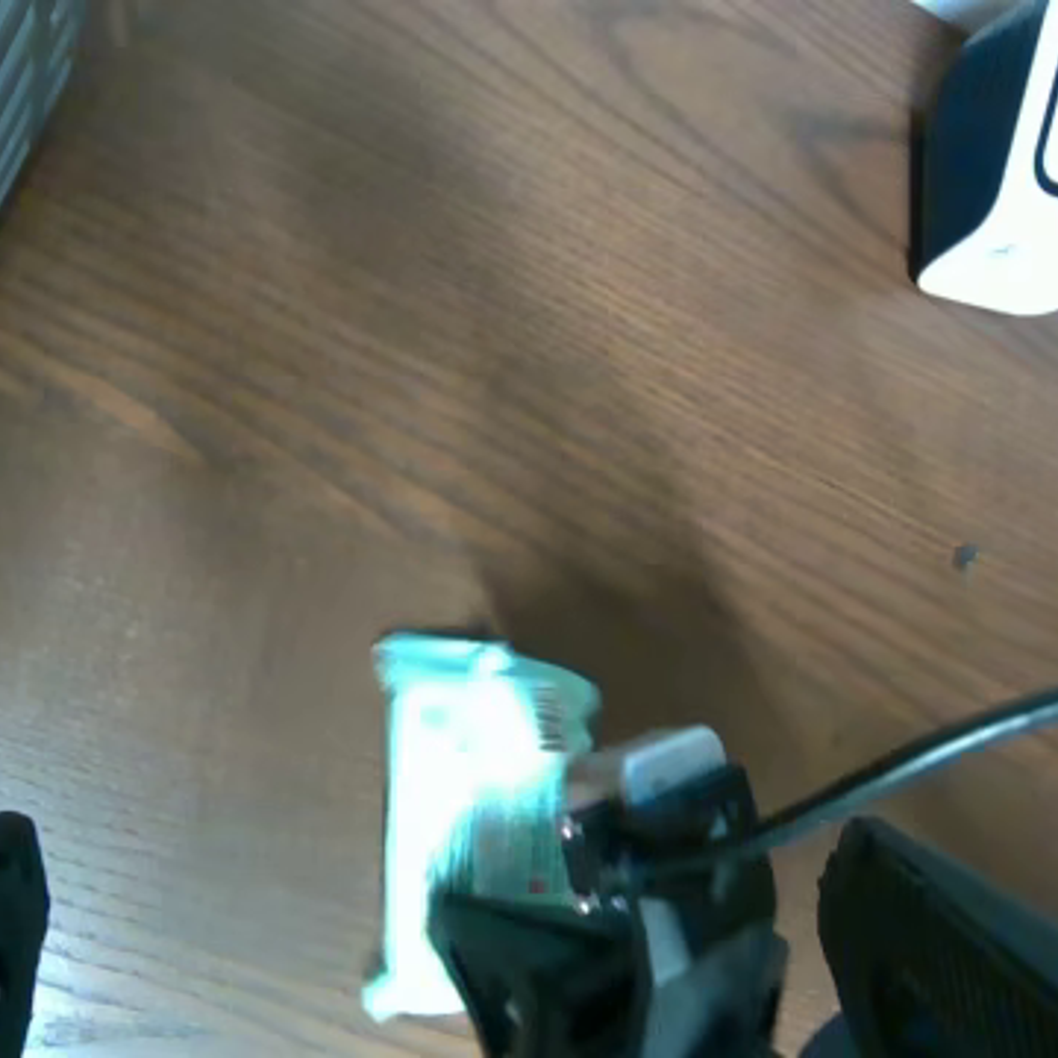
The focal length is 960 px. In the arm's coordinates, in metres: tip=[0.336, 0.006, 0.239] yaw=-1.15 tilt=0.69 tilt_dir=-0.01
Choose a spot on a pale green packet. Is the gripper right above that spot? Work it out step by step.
Pale green packet: pixel (489, 709)
Going straight down, the gripper lands at: (183, 733)
Offset right in the picture ≈ 0.103 m
Offset up in the picture ≈ 0.008 m
Picture right, in the arm's axes = (cos(yaw), sin(yaw)) = (cos(-1.15), sin(-1.15)) = (0.408, -0.913)
Picture up, in the arm's axes = (-sin(yaw), cos(yaw)) = (0.913, 0.408)
Move = offset right × picture right + offset up × picture up = 0.103 × (0.408, -0.913) + 0.008 × (0.913, 0.408) = (0.049, -0.091) m
New position = tip + move = (0.336, 0.006) + (0.049, -0.091) = (0.385, -0.085) m
Distance to move = √(0.049² + (-0.091)²) = 0.103 m
Lined up (within 0.02 m)? 0.103 ≥ 0.02, so no
